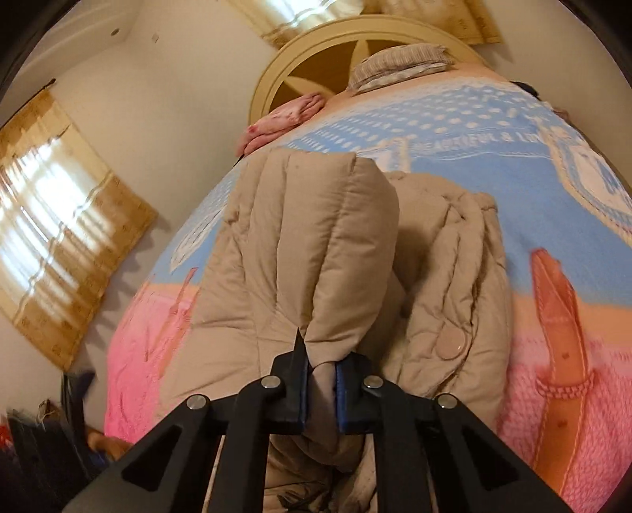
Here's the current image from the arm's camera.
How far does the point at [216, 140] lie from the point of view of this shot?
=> 1.96 m
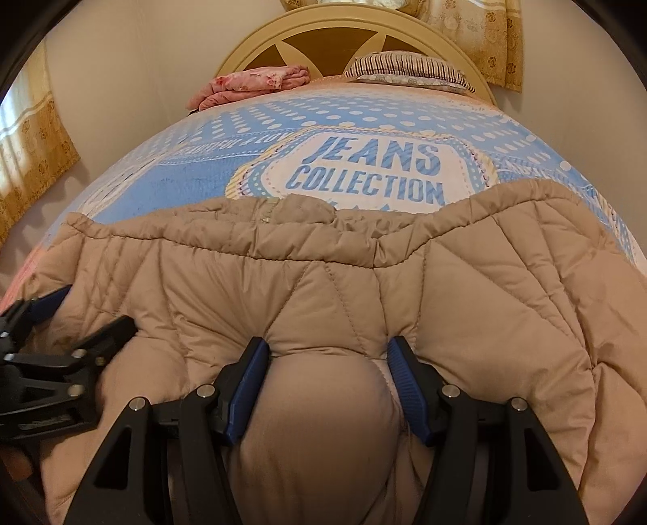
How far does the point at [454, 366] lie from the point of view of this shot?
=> 0.09 m
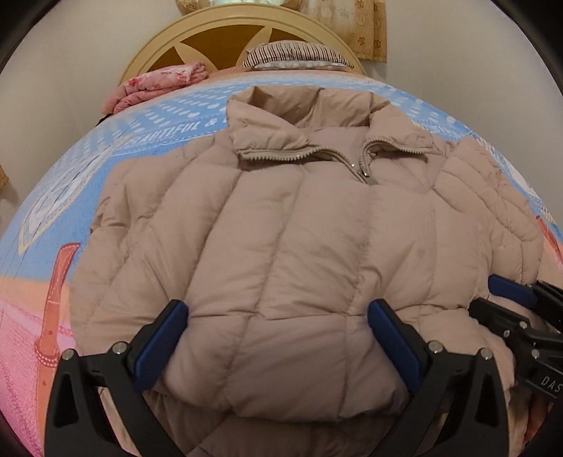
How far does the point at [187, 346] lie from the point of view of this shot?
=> 0.09 m
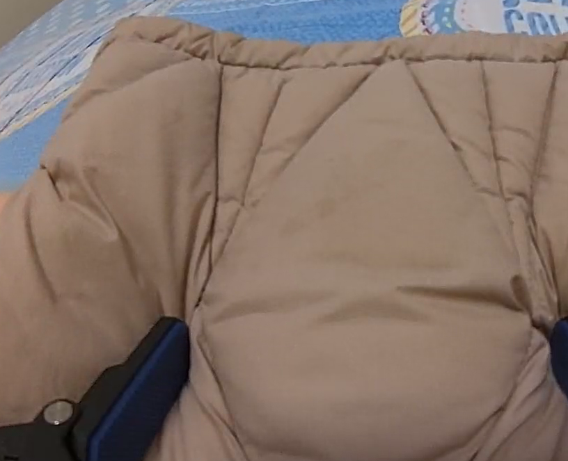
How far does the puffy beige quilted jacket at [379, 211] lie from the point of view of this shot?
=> 0.11 m
